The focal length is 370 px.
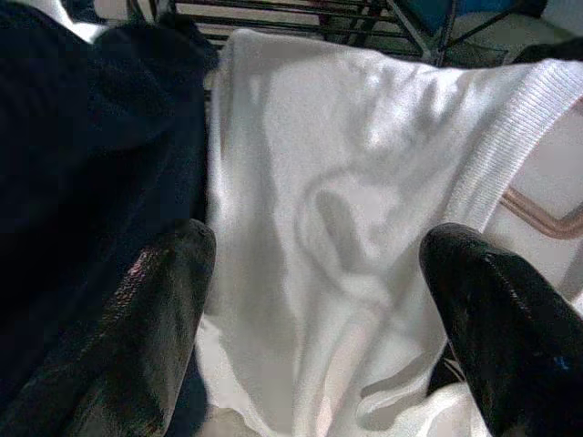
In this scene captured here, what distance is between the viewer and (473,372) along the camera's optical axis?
76mm

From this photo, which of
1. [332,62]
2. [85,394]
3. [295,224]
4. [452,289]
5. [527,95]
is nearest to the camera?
[85,394]

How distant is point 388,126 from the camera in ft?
0.730

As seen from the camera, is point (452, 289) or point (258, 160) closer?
point (452, 289)

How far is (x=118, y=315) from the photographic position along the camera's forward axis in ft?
0.205

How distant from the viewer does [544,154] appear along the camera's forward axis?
0.186 metres

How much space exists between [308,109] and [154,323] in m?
0.208

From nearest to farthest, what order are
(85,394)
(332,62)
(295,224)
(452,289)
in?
1. (85,394)
2. (452,289)
3. (332,62)
4. (295,224)

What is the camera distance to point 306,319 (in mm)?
346

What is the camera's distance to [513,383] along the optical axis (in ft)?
0.213

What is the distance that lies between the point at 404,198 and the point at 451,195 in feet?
0.100

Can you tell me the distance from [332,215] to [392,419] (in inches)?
7.04

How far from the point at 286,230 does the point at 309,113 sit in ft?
0.325

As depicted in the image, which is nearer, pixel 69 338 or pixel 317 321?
pixel 69 338

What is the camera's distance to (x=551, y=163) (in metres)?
0.186

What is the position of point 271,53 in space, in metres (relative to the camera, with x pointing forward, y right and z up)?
(0.252, -0.015, 0.112)

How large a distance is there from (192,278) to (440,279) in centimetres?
6.0

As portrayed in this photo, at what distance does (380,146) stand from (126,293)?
0.193 m

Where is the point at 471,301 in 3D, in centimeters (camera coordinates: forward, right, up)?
(7.6, 3.7, -1.7)

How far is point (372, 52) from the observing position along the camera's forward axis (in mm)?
220

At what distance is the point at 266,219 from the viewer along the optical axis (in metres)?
0.313

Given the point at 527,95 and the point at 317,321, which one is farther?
the point at 317,321

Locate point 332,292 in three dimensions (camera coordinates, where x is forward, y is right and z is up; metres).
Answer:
(0.313, 0.033, -0.063)
